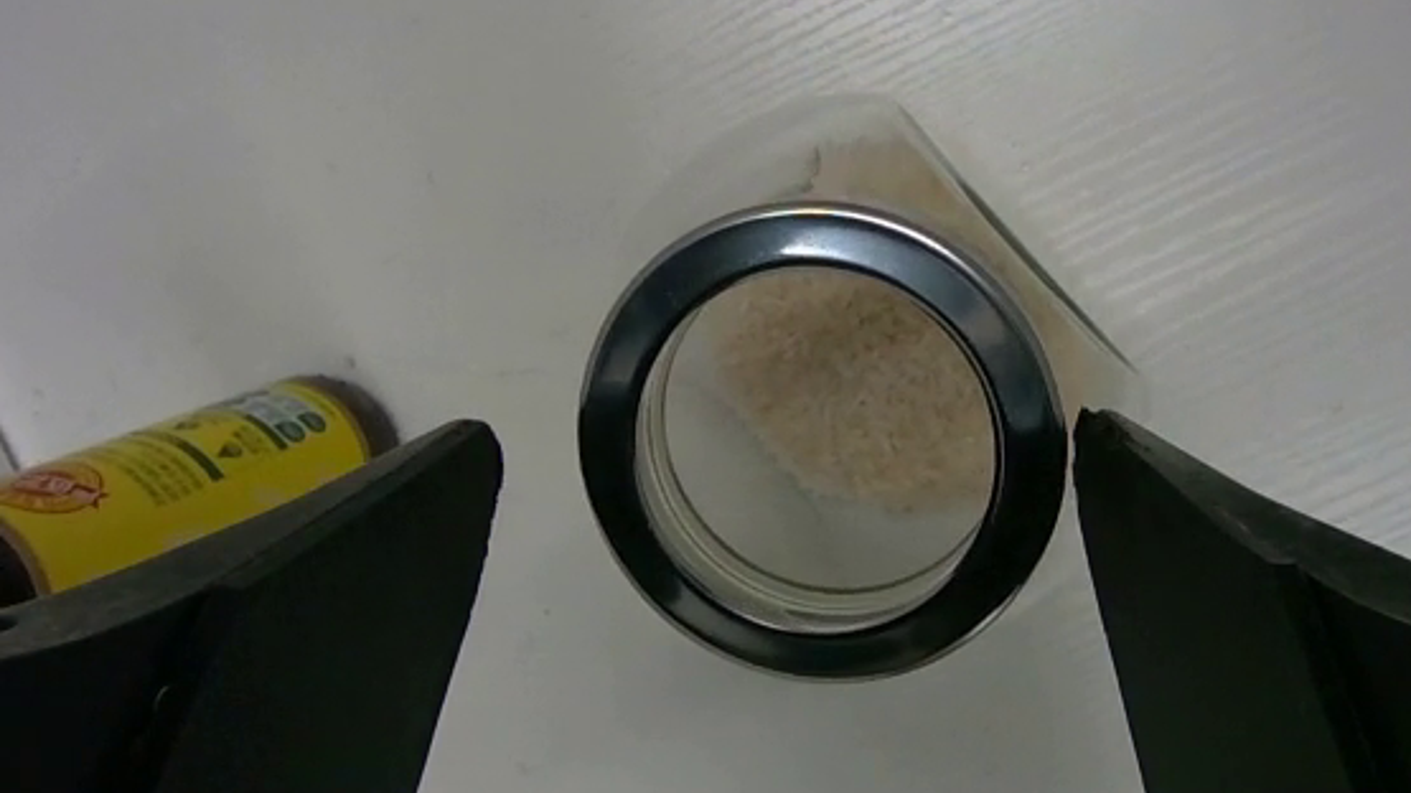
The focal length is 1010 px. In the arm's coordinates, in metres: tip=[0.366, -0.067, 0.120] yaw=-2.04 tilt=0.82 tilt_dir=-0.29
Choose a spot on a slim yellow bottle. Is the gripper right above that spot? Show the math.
Slim yellow bottle: pixel (87, 514)
Spot straight below the gripper: (868, 363)
Gap right in the picture: about -0.135 m
Gap up in the picture: about -0.020 m
Picture right, in the arm's axes = (cos(yaw), sin(yaw)) = (cos(-2.04), sin(-2.04)) = (-0.452, -0.892)
Picture up, in the arm's axes = (-sin(yaw), cos(yaw)) = (0.892, -0.452)
Move = gap right * picture right + gap up * picture up = -0.135 * (-0.452, -0.892) + (-0.020) * (0.892, -0.452) = (0.043, 0.129) m
New position = tip + move = (0.366, -0.067) + (0.043, 0.129) = (0.409, 0.062) m
Distance to move = sqrt(0.043^2 + 0.129^2) = 0.136 m
Lined up (within 0.02 m)? 0.136 >= 0.02, so no
